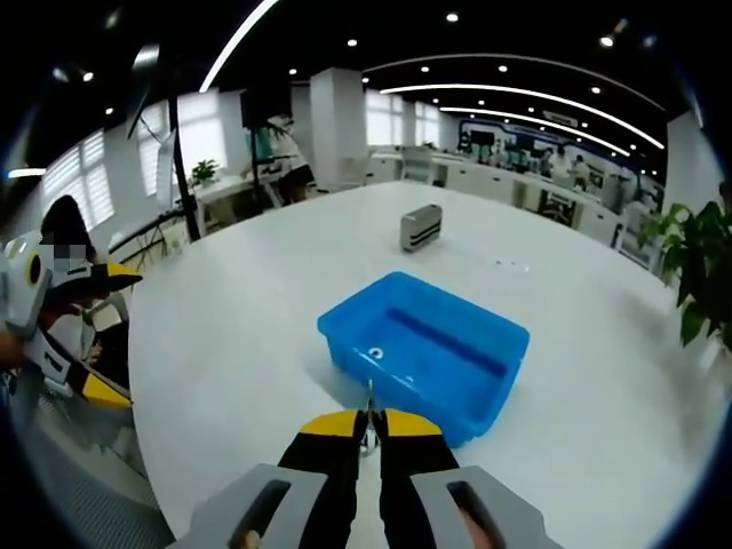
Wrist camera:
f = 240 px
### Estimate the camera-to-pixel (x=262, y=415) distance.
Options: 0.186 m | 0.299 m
0.186 m

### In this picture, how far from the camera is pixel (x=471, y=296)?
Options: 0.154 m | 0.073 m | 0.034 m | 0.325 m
0.325 m

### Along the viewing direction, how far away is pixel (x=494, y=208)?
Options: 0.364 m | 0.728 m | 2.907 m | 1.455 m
0.728 m

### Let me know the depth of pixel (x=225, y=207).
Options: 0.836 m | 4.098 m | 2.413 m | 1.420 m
2.413 m

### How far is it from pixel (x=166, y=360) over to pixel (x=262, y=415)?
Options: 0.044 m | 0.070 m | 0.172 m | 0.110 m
0.172 m

